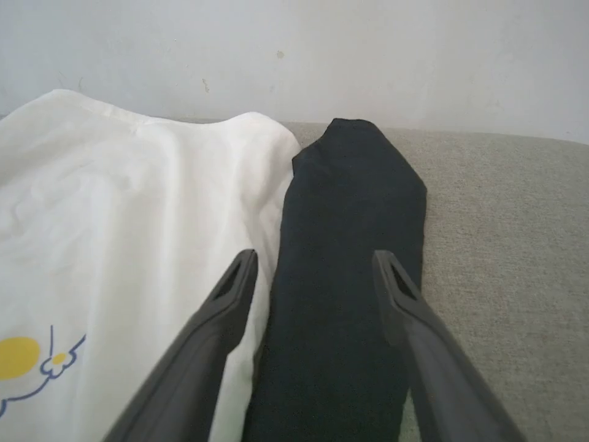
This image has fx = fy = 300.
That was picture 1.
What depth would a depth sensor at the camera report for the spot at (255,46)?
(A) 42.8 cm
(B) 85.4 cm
A

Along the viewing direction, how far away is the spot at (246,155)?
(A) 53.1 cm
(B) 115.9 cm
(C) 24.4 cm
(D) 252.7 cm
C

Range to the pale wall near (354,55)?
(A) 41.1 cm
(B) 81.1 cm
A

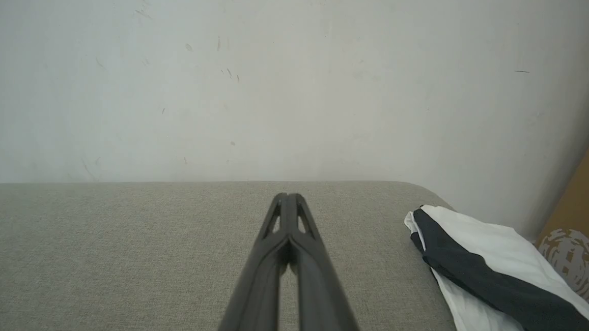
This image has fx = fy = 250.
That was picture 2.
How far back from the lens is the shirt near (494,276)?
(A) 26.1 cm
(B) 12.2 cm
A

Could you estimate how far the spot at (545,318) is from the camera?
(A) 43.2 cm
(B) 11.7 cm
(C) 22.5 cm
C

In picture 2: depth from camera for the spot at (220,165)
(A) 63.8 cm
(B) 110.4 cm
A

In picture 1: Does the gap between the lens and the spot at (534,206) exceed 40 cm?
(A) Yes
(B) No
B

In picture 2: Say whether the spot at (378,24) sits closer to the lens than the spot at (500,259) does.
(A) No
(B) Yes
A

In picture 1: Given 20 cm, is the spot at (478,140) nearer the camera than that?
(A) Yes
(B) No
B

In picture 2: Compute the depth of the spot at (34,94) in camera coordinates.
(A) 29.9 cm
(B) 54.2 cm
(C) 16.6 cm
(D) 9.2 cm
B

